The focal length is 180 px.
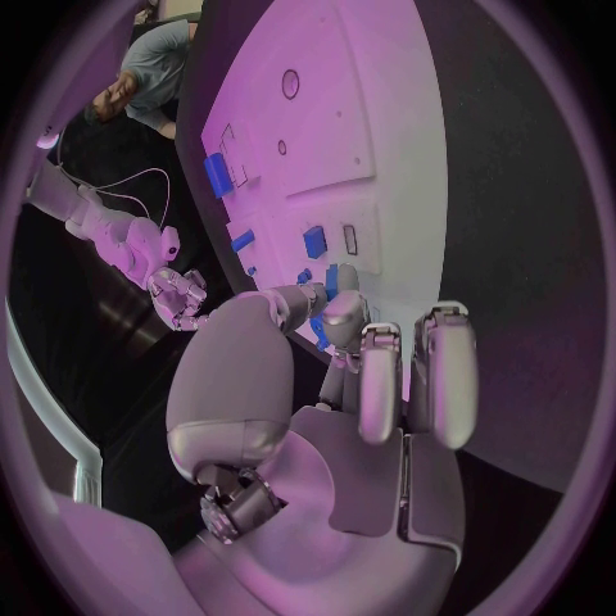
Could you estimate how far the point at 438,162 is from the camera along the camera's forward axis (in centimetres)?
7.6

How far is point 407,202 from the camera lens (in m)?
0.10

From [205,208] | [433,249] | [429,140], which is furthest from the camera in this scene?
[205,208]

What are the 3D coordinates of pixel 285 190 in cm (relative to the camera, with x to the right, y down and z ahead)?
(-2.6, -10.2, 17.0)

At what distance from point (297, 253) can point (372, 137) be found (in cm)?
14.8

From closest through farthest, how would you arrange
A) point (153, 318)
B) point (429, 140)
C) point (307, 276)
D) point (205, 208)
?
point (429, 140) < point (307, 276) < point (205, 208) < point (153, 318)

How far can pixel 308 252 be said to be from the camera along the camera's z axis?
0.17 meters

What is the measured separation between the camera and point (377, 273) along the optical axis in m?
0.15

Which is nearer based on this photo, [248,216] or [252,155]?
[252,155]

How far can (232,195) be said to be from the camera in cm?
27.0

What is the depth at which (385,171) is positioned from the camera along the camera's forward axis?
4.02 inches

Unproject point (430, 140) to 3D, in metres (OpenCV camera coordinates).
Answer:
(0.074, -0.082, 0.072)

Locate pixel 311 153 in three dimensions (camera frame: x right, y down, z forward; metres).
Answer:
(0.001, -0.106, 0.127)

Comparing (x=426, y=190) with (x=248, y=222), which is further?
(x=248, y=222)

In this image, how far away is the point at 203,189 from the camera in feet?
1.24

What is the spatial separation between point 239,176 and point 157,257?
0.26 m

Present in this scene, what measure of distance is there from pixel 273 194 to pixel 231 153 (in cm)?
7.9

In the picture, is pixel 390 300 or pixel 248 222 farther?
pixel 248 222

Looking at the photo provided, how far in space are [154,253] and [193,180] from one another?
246 millimetres

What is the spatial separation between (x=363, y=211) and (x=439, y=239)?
2.37 inches

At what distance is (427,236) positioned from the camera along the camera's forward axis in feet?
0.35

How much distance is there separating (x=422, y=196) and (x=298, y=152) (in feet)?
0.36

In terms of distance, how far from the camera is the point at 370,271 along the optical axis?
15.0cm
